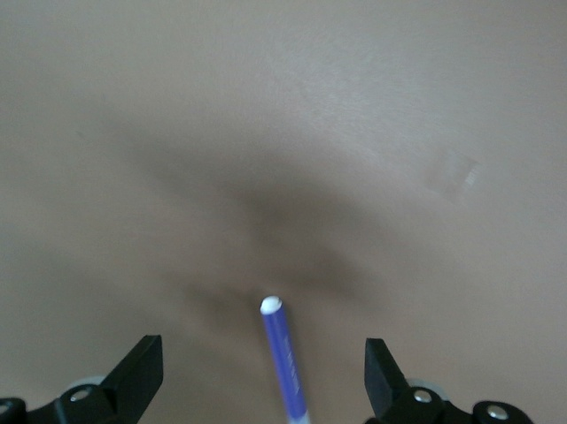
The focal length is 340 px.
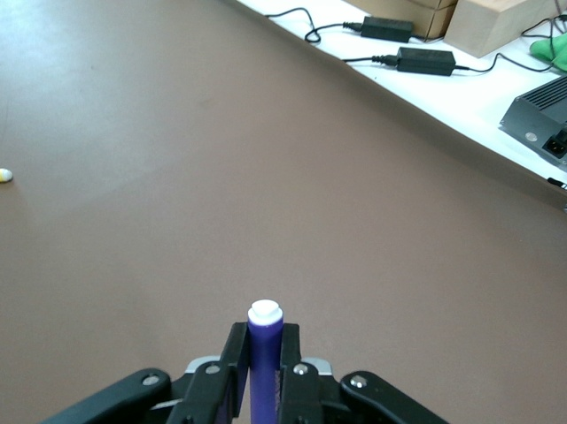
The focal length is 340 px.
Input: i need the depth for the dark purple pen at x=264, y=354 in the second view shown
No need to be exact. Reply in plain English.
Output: The camera sees the dark purple pen at x=264, y=354 in the second view shown at a depth of 148 mm.
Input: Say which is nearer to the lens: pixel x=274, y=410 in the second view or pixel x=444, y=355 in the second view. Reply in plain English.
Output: Comparing how far pixel x=274, y=410 in the second view and pixel x=444, y=355 in the second view are from the camera, the nearer is pixel x=274, y=410 in the second view.
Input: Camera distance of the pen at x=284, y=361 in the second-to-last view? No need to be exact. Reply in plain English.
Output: The distance between the lens and the pen at x=284, y=361 in the second-to-last view is 254 mm.
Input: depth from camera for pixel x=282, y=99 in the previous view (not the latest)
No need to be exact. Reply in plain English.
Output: The camera is separated from pixel x=282, y=99 in the previous view (not the latest) by 218 mm.
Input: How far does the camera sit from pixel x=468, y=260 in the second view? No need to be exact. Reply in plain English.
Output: The estimated depth of pixel x=468, y=260 in the second view from the camera is 396 mm.
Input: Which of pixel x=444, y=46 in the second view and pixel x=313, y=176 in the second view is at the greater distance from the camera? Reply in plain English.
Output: In terms of distance to the camera, between pixel x=444, y=46 in the second view and pixel x=313, y=176 in the second view the larger belongs to pixel x=444, y=46 in the second view.
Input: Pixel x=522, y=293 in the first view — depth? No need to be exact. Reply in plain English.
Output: The depth at pixel x=522, y=293 in the first view is 232 mm.
